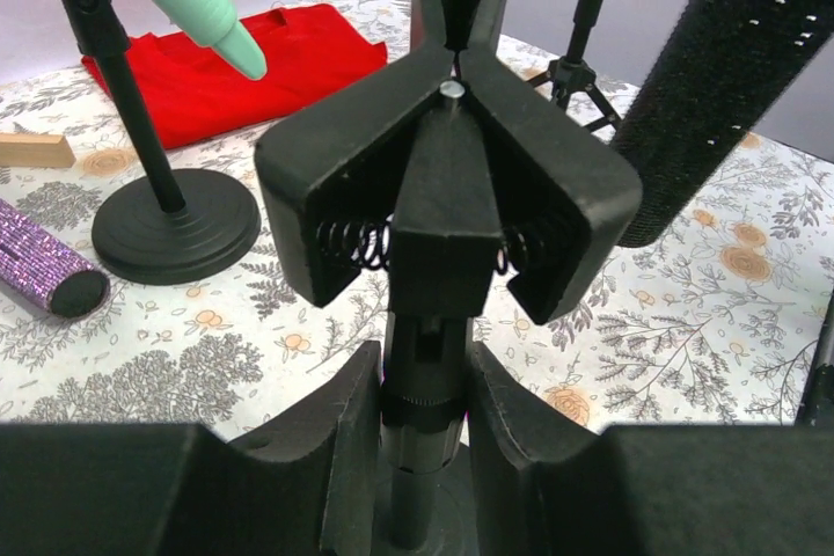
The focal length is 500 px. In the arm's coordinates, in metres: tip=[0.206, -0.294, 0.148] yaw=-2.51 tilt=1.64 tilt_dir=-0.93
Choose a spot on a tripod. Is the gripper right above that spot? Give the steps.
Tripod: at (570, 74)
Spot straight below the gripper: (427, 345)
Gap right in the picture ≈ 0.118 m
Gap up in the picture ≈ 0.316 m
Picture right, in the arm's axes = (cos(yaw), sin(yaw)) = (cos(-2.51), sin(-2.51)) = (-0.807, -0.590)
Picture up, in the arm's axes = (-sin(yaw), cos(yaw)) = (0.590, -0.807)
Move = gap right × picture right + gap up × picture up = 0.118 × (-0.807, -0.590) + 0.316 × (0.590, -0.807) = (0.091, -0.325) m
Target = tip + move = (0.206, -0.294) + (0.091, -0.325) = (0.297, -0.619) m
Length of the move = √(0.091² + (-0.325)²) = 0.337 m
Lined up (within 0.02 m)? 0.337 ≥ 0.02, so no
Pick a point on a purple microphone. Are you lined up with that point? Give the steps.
Purple microphone: at (48, 272)
Spot straight below the gripper: (427, 345)
Gap right in the picture ≈ -0.213 m
Gap up in the picture ≈ 0.111 m
Picture right, in the arm's axes = (cos(yaw), sin(yaw)) = (cos(-2.51), sin(-2.51)) = (-0.807, -0.590)
Picture up, in the arm's axes = (-sin(yaw), cos(yaw)) = (0.590, -0.807)
Move = gap right × picture right + gap up × picture up = -0.213 × (-0.807, -0.590) + 0.111 × (0.590, -0.807) = (0.237, 0.036) m
Target = tip + move = (0.206, -0.294) + (0.237, 0.036) = (0.443, -0.258) m
Length of the move = √(0.237² + 0.036²) = 0.240 m
Lined up (within 0.02 m)? 0.240 ≥ 0.02, so no
